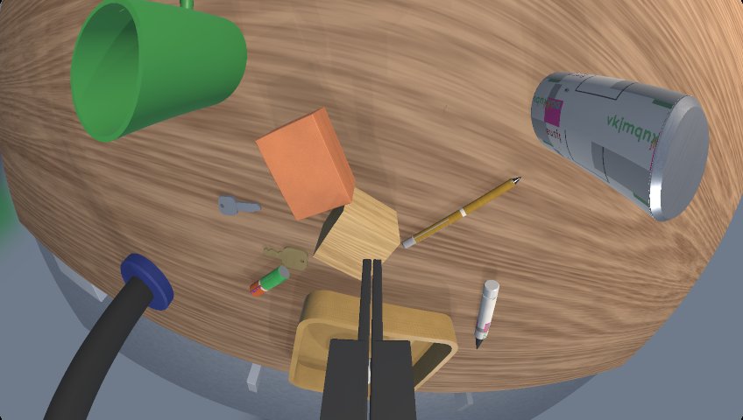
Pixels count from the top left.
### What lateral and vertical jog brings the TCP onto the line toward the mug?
91mm to the left, then 118mm up

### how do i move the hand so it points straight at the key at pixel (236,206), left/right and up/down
118mm to the left, then 2mm up

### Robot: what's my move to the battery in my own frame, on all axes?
99mm to the left, then 73mm down, then 55mm forward

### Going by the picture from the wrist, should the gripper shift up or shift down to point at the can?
Up

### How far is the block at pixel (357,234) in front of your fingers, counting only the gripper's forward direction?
27mm

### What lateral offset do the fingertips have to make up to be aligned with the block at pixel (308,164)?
38mm to the left

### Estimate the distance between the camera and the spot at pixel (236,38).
134mm

